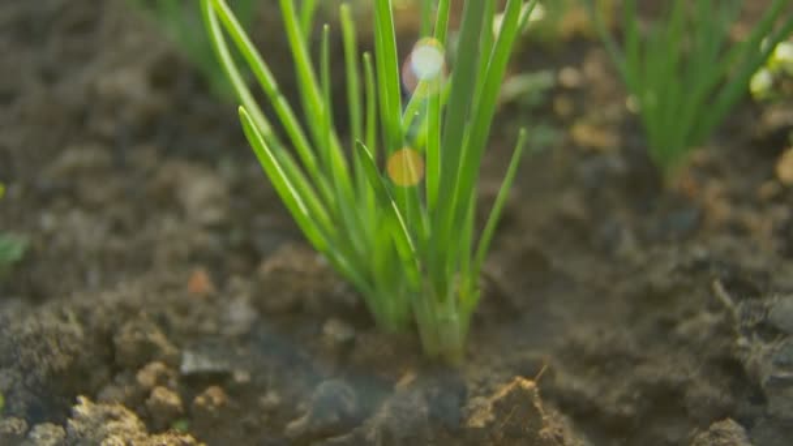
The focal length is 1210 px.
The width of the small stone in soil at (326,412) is 0.7 inches.
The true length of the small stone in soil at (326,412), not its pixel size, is 1.2 inches.
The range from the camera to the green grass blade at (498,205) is 18.3 inches.
